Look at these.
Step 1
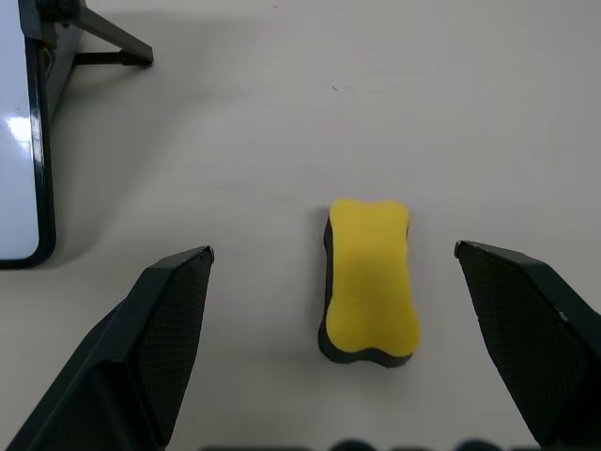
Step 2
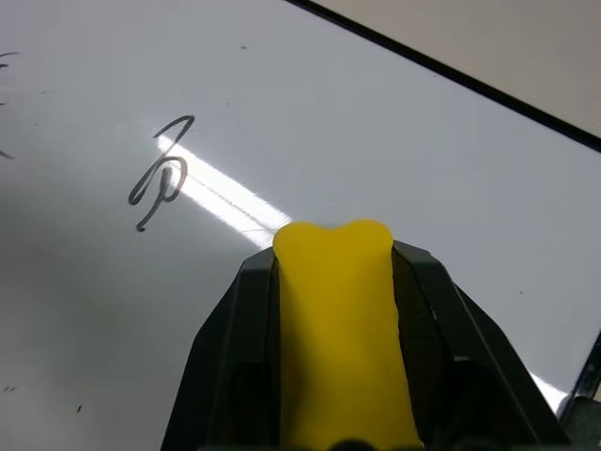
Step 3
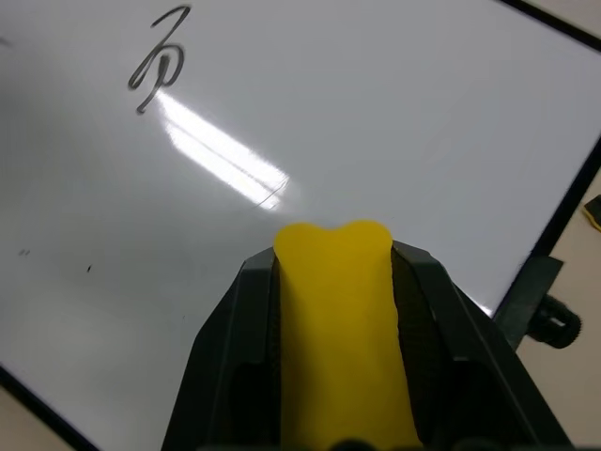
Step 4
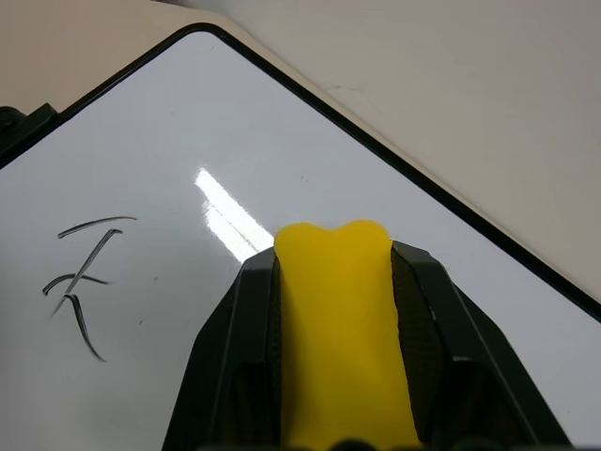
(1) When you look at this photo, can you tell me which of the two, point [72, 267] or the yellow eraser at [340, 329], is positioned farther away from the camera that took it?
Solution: point [72, 267]
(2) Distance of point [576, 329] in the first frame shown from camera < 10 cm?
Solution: yep
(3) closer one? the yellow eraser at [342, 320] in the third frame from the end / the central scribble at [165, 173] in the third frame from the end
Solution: yellow eraser
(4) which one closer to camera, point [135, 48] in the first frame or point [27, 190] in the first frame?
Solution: point [27, 190] in the first frame
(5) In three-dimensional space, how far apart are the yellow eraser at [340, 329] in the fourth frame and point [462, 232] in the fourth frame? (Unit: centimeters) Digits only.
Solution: 5.0
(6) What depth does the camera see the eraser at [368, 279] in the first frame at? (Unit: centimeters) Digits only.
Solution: 15.2
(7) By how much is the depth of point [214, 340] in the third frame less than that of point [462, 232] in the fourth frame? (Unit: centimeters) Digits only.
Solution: 4.3
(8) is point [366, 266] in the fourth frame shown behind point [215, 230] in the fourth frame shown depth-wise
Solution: nope
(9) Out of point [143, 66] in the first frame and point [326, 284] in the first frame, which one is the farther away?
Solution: point [143, 66] in the first frame
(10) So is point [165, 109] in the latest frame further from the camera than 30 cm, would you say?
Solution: nope
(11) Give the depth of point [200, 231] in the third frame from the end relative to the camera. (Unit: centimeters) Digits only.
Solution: 11.7
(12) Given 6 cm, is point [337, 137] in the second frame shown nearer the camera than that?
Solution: nope
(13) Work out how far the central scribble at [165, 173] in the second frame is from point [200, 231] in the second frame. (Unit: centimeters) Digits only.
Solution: 2.4
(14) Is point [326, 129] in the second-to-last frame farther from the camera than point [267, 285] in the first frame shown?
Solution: nope
